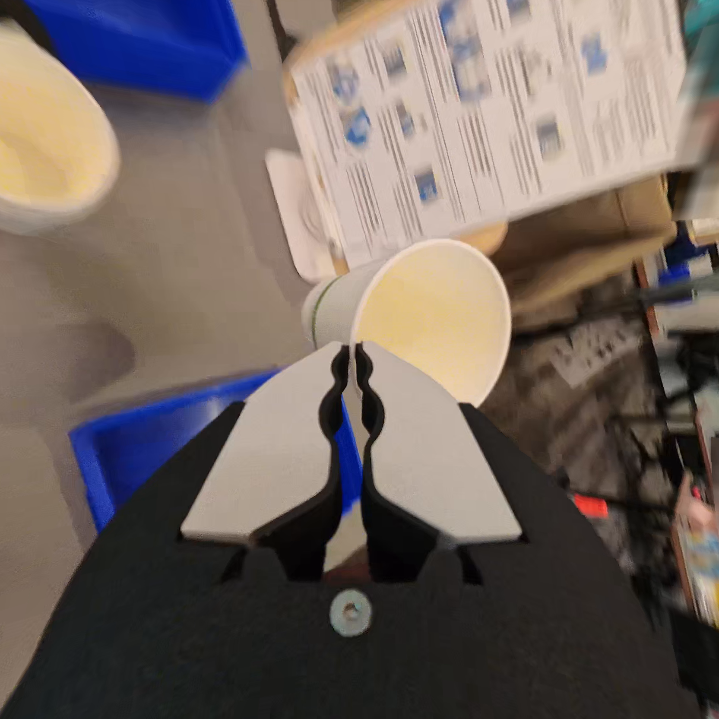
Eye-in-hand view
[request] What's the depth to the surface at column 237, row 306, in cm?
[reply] 51.9 cm
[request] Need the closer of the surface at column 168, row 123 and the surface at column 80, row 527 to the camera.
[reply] The surface at column 80, row 527
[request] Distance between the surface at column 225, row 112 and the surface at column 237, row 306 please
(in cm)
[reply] 31.4 cm
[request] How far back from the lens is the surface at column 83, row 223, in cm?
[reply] 41.1 cm
